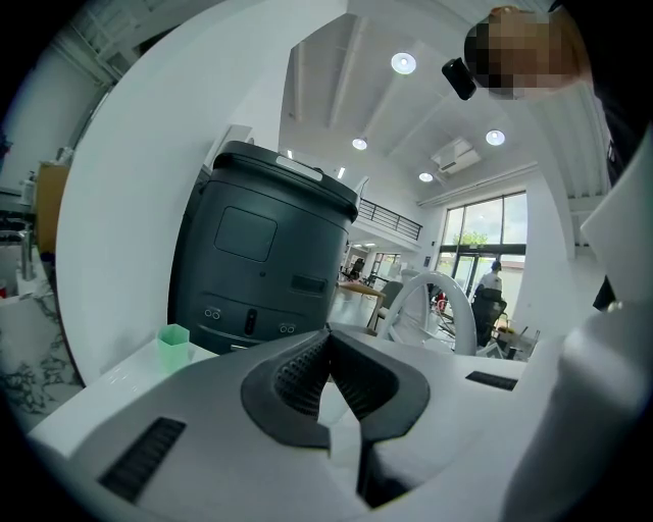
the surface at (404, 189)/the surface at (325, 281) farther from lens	the surface at (404, 189)
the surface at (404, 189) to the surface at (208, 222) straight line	275 in
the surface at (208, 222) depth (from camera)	14 in
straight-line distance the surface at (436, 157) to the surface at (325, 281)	233 in
